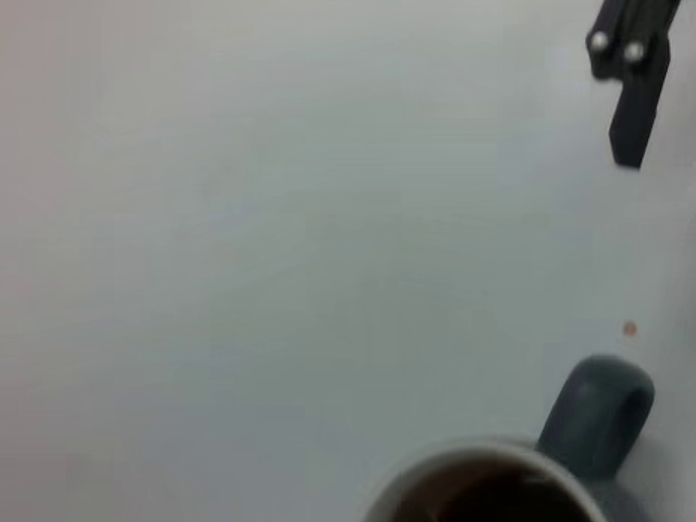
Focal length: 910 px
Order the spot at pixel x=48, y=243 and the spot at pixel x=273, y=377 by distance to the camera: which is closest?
The spot at pixel x=273, y=377
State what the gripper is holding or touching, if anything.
Nothing that can be seen
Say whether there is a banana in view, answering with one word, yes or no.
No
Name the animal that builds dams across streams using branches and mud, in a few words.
The beaver
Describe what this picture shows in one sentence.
A dark grey mug with a pale rim and dark inside sits at the bottom of a plain pale surface, with a black gripper finger at the top right and a small reddish-brown spot near the mug's handle.
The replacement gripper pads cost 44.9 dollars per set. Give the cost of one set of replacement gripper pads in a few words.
44.9 dollars
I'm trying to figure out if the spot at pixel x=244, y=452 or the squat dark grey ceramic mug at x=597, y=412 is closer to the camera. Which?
The squat dark grey ceramic mug at x=597, y=412
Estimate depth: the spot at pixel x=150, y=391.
Around 0.408 m
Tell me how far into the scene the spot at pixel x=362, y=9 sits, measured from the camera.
Around 0.425 m
